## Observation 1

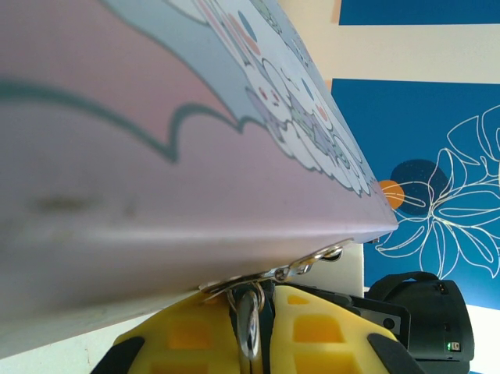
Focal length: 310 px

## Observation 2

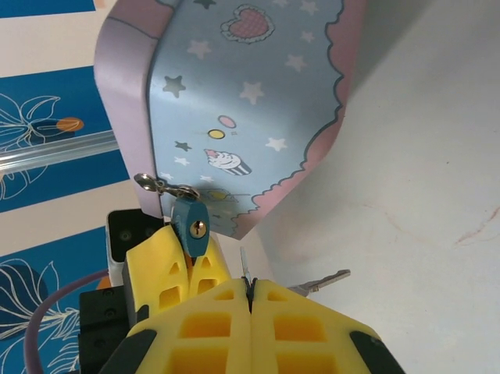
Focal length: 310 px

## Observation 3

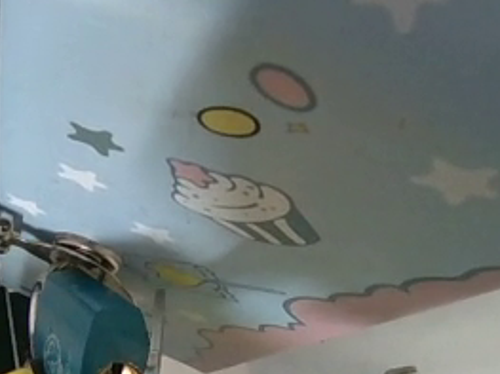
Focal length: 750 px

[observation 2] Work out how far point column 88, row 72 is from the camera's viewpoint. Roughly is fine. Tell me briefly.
The depth of point column 88, row 72 is 63 centimeters.
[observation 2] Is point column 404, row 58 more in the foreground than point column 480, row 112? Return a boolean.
false
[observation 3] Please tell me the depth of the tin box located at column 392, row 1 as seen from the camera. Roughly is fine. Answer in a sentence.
The estimated depth of the tin box located at column 392, row 1 from the camera is 6 centimeters.
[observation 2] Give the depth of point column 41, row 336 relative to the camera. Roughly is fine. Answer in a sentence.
In camera coordinates, point column 41, row 336 has a depth of 67 centimeters.
